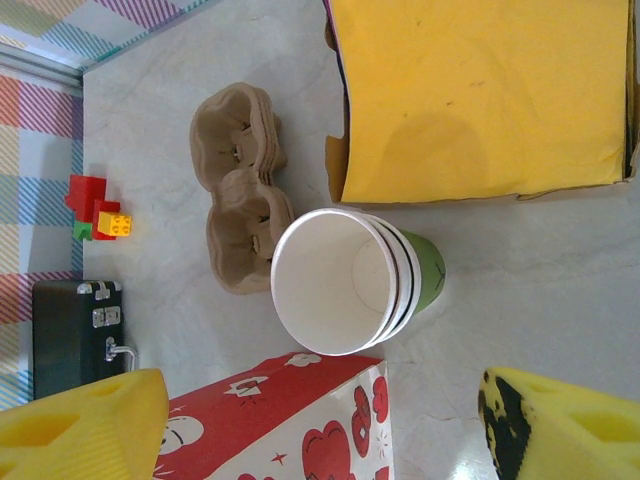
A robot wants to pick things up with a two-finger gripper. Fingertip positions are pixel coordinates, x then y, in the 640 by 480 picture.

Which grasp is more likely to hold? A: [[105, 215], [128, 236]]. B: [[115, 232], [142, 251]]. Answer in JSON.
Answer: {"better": "A", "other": "finger_hits_object"}

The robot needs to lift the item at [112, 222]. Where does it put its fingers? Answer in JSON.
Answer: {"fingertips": [[115, 245], [117, 195]]}

